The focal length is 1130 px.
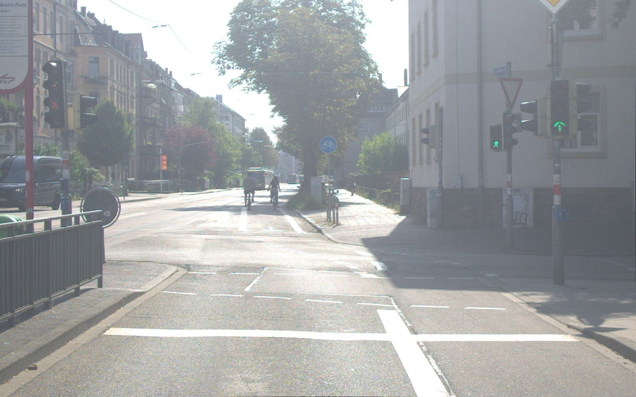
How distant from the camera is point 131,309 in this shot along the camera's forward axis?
1329cm

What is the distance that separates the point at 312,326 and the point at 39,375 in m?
3.82

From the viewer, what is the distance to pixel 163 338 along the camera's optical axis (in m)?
11.0

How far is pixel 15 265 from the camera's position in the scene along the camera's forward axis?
33.9ft

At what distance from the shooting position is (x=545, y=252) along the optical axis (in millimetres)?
24661

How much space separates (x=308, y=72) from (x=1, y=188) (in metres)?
16.7

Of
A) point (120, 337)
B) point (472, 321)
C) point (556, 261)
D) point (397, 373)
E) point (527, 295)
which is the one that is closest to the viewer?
point (397, 373)

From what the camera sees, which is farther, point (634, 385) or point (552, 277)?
point (552, 277)

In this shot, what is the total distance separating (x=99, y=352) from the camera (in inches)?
397

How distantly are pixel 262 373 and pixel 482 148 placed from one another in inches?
857

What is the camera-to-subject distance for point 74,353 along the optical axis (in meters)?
10.0

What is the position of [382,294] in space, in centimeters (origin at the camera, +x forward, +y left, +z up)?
(1592, -93, -139)

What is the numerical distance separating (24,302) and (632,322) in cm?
653

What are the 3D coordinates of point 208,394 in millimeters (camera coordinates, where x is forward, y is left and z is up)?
(8099, 765, -1423)

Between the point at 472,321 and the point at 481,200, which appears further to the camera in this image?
the point at 481,200

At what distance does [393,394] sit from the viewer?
8.42 m

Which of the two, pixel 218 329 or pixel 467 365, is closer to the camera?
pixel 467 365

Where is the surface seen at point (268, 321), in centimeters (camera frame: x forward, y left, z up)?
(1239, 51, -138)

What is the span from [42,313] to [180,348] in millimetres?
1912

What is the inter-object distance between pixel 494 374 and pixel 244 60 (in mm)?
60440

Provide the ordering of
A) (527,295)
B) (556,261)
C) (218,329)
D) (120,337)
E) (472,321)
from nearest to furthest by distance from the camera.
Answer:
(120,337)
(218,329)
(472,321)
(527,295)
(556,261)

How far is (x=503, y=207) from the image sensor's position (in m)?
29.9

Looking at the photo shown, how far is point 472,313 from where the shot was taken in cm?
1367
